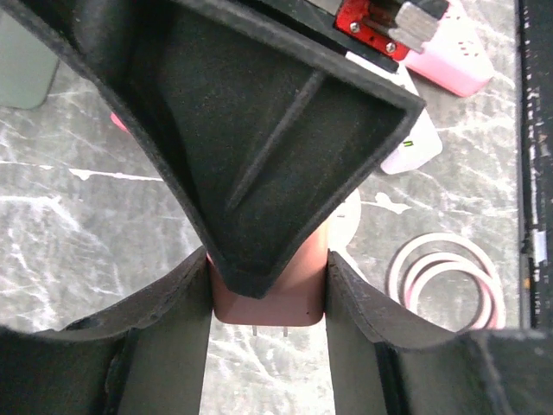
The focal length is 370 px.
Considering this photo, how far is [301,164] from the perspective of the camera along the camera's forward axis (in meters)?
0.092

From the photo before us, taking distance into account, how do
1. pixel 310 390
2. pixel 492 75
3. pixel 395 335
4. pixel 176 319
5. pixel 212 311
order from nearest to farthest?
pixel 395 335, pixel 176 319, pixel 212 311, pixel 310 390, pixel 492 75

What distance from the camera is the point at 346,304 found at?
0.088 metres

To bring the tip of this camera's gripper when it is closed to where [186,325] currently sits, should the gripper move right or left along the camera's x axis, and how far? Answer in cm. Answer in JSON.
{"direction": "left", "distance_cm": 2.1}

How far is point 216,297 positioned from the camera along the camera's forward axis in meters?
0.128

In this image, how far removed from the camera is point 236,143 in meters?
0.087

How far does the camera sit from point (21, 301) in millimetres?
340

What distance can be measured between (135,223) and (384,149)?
31.4 cm

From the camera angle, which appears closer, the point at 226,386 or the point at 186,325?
the point at 186,325

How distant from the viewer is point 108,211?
1.169 ft

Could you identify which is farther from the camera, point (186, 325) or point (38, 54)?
point (38, 54)

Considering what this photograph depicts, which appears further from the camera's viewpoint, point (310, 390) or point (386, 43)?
point (310, 390)

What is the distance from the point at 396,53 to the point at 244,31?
0.041 meters

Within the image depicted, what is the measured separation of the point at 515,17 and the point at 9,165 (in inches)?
21.39

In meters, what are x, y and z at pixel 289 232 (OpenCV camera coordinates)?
(0.003, 0.007, 0.102)

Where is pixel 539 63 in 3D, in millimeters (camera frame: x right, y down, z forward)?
(273, -149, 376)

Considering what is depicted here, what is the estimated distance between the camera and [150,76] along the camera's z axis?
77 mm

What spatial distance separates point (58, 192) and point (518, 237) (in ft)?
1.439

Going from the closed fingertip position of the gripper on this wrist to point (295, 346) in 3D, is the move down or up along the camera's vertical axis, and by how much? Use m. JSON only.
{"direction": "down", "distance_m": 0.103}

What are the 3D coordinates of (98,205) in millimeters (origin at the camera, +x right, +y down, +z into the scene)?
(-168, -2, 358)

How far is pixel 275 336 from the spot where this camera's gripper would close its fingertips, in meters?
0.201

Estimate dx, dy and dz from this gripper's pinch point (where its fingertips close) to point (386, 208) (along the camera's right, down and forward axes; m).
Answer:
(0.105, -0.017, 0.199)

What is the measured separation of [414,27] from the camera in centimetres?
6.9

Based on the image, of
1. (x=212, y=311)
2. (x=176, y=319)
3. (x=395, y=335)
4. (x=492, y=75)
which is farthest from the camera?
(x=492, y=75)

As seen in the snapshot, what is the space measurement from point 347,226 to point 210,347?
159 mm

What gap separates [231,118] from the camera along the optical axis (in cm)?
8.4
